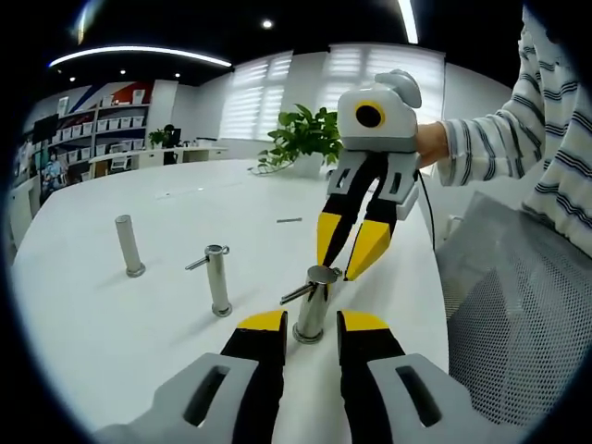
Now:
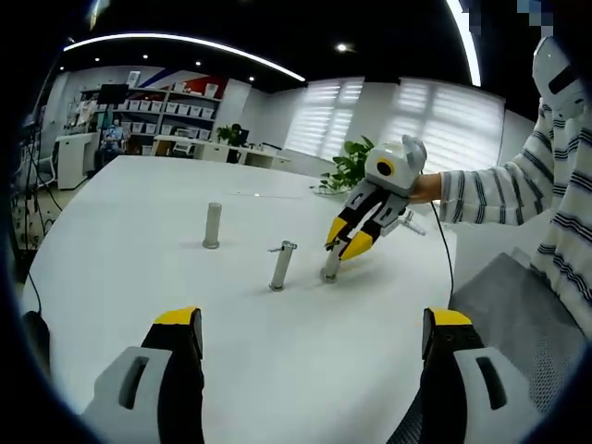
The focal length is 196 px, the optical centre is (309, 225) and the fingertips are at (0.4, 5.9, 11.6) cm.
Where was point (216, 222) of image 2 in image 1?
[130, 240]
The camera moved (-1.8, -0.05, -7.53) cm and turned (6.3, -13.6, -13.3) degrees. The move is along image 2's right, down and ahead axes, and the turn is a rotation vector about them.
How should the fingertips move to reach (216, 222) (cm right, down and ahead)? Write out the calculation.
Match in image 1: (130, 240)
Lens distortion: too large to triangulate
Depth by eye ≈ 25.2 cm
Right of the camera ≈ -13.0 cm
Down from the camera ≈ -0.5 cm
From the fingertips = (right, down, depth) - fingertips = (-13.0, -0.5, 25.2) - (0.4, 5.9, 11.6) = (-13.4, -6.4, 13.6) cm
Between the fingers? no
